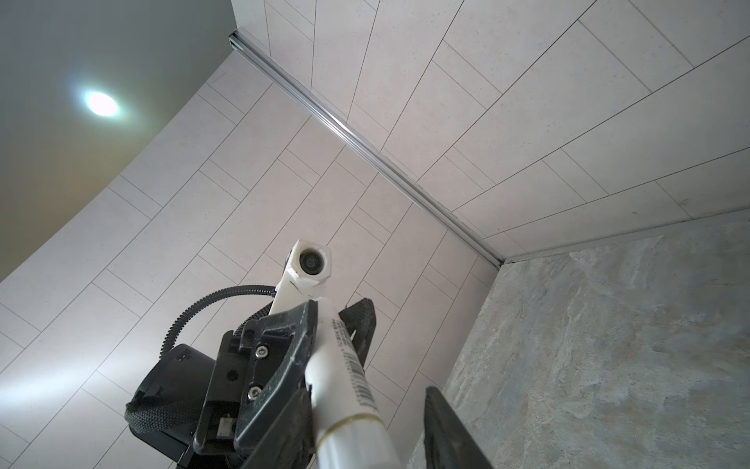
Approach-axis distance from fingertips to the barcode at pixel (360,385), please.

0.5 cm

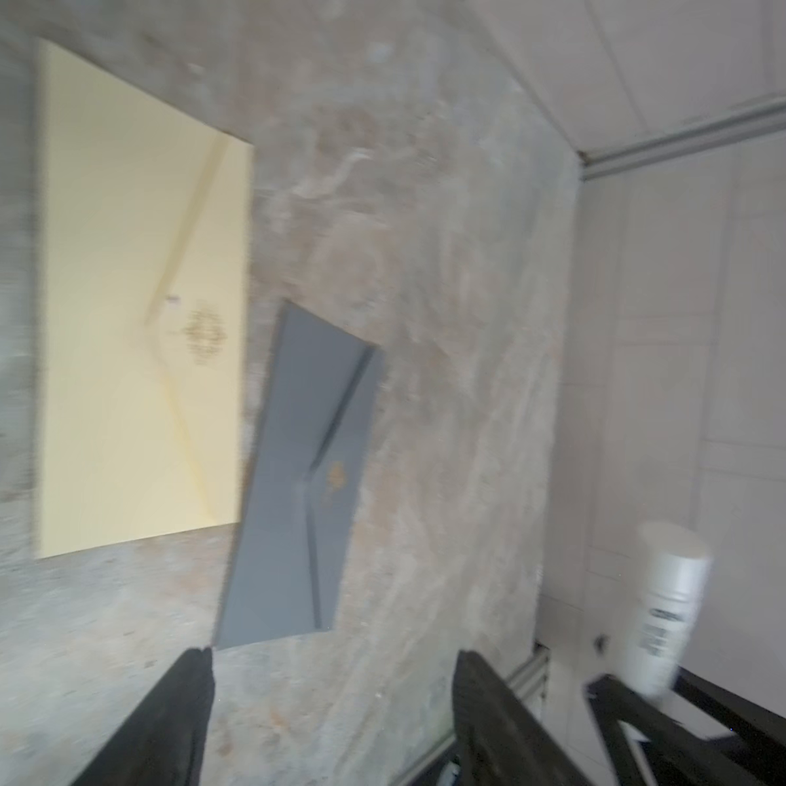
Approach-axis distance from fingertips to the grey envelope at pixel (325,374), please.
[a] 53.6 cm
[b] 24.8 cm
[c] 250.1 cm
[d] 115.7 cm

b

